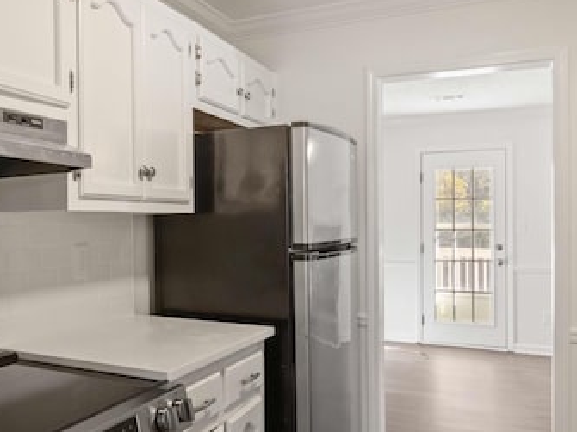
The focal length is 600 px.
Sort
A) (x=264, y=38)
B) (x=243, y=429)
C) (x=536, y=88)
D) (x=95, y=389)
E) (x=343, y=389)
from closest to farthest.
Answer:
(x=95, y=389) → (x=243, y=429) → (x=343, y=389) → (x=264, y=38) → (x=536, y=88)

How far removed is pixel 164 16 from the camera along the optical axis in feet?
7.45

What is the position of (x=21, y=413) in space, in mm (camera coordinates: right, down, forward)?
(-634, 471, 1332)

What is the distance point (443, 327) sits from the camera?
21.7ft

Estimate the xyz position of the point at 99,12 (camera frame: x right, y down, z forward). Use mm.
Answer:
(-616, -659, 1888)

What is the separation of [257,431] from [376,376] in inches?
44.8

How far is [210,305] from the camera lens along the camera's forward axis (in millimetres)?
2519

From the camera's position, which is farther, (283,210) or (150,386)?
(283,210)

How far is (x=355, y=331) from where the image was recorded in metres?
3.12

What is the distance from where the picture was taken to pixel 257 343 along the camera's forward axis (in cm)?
225

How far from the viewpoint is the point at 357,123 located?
10.7ft

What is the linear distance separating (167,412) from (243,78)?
73.2 inches

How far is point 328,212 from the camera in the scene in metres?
2.61

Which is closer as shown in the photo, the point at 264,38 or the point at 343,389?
the point at 343,389

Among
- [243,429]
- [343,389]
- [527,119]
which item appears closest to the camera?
[243,429]

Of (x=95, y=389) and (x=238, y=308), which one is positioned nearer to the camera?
(x=95, y=389)

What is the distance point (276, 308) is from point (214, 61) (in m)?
1.13

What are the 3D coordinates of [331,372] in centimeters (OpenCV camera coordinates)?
(18, 68, 262)

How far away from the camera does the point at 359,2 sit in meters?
3.21

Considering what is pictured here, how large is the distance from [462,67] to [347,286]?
1240mm

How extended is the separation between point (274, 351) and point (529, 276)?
15.2ft

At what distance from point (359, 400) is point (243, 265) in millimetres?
1181

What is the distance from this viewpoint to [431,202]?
6.70 metres
